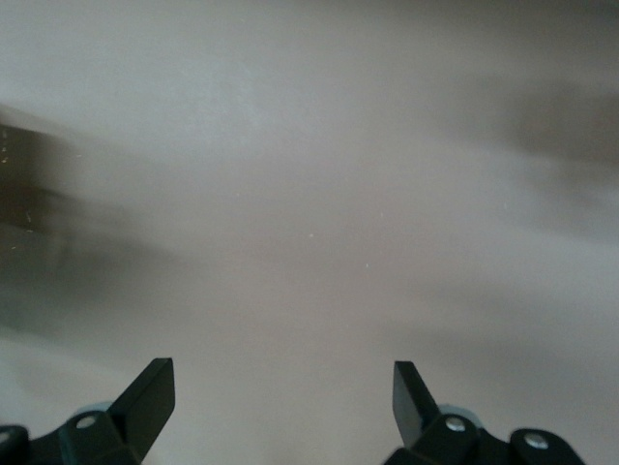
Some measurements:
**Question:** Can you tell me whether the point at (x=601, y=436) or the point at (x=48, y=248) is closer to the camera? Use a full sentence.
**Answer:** The point at (x=601, y=436) and the point at (x=48, y=248) differ in depth, and the closer of them is the point at (x=601, y=436).

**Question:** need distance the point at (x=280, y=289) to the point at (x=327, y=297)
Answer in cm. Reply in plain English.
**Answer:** Straight-line distance, the point at (x=280, y=289) to the point at (x=327, y=297): 7.5 cm.

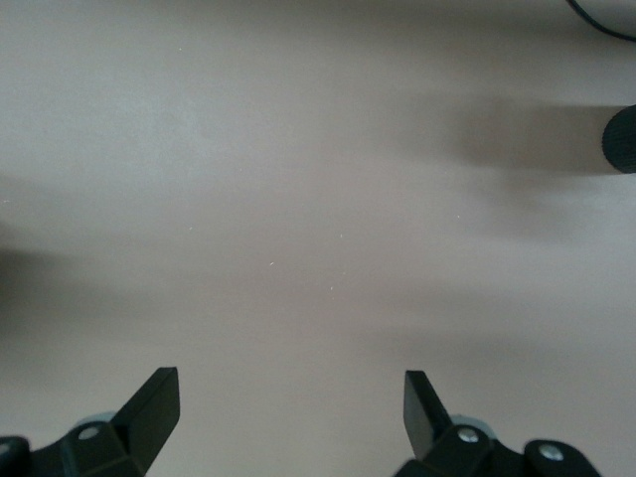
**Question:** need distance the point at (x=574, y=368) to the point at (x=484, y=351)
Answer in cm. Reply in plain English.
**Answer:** Straight-line distance, the point at (x=574, y=368) to the point at (x=484, y=351): 14.3 cm.

